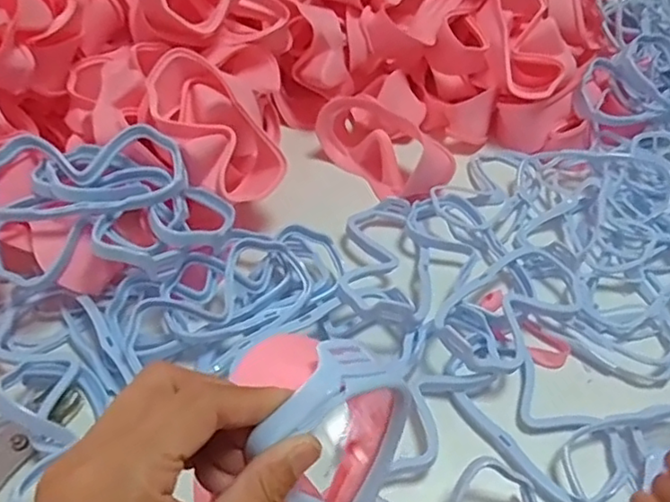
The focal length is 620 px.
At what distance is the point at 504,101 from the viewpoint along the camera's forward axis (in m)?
0.661

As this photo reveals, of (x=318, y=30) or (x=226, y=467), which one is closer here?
(x=226, y=467)

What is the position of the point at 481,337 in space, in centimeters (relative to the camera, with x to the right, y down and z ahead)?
(12.1, 7.1, 50.5)

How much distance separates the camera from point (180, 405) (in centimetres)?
20.8

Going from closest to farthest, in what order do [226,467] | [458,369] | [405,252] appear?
[226,467] < [458,369] < [405,252]

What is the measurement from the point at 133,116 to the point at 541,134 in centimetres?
40.9

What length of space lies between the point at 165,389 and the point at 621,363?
15.87 inches

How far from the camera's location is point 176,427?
204 millimetres

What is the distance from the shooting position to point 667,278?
567 millimetres

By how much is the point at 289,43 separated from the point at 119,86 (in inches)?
7.10

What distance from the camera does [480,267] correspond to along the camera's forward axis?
0.571 metres

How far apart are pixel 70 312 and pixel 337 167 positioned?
0.960 feet

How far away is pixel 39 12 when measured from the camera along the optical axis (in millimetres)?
545

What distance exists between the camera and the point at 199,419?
21.1cm

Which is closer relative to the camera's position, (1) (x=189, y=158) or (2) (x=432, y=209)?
(1) (x=189, y=158)

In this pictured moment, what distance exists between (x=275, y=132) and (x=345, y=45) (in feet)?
0.393

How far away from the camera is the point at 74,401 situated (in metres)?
0.488

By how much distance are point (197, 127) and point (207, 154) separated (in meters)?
0.032

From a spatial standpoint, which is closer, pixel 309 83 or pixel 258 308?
pixel 258 308

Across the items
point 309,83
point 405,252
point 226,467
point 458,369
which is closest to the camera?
point 226,467

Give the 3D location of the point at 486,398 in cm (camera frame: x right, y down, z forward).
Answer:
(12.2, 11.8, 49.5)

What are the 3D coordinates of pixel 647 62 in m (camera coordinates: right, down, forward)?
(0.349, -0.210, 0.670)

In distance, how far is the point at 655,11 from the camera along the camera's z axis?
741 millimetres
